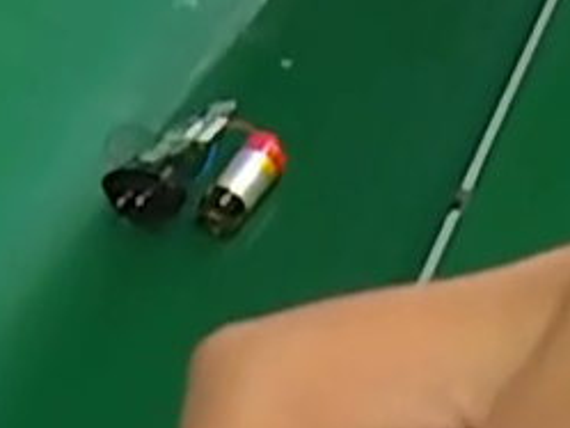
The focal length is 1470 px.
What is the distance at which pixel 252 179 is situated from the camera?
48.9cm

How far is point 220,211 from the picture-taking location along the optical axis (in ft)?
1.583

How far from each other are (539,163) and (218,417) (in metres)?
0.488

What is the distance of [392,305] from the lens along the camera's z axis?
0.548ft

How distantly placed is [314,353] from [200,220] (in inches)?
13.05

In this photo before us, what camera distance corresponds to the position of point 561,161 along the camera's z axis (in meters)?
0.622

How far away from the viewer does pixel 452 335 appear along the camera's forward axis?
0.539ft

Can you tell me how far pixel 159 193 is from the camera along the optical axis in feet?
1.555

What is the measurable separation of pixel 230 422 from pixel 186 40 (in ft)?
1.333

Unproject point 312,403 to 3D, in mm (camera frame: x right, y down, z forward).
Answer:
(3, 20, 155)

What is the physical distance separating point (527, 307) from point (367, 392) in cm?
2.2

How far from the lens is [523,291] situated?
6.64 inches

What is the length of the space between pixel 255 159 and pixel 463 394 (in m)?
0.334

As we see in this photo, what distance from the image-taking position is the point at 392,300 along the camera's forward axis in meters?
0.167

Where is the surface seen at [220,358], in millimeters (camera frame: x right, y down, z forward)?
(-7, 15, 157)

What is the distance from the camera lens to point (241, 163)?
19.25 inches

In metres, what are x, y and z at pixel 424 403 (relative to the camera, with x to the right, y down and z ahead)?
(0.015, 0.020, 0.160)
